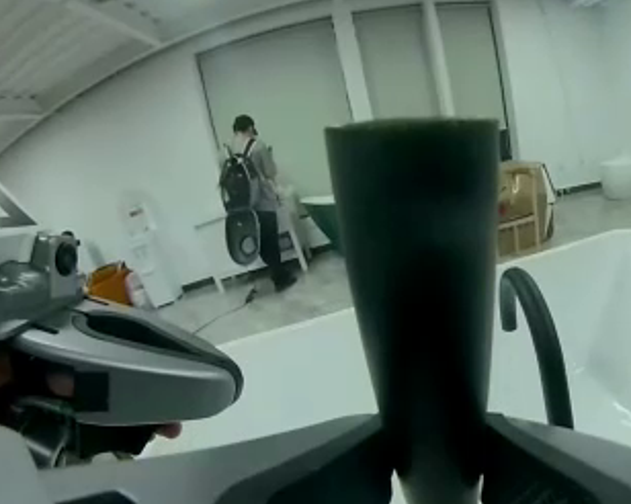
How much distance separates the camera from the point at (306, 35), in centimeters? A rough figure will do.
Approximately 325cm.
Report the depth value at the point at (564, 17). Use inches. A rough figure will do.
Approximately 97in.
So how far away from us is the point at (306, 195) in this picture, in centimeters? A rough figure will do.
Approximately 377cm.
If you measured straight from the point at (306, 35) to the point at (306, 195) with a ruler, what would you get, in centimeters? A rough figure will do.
Approximately 182cm.
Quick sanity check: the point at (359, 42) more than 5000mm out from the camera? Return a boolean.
False
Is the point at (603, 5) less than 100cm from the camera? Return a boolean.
False
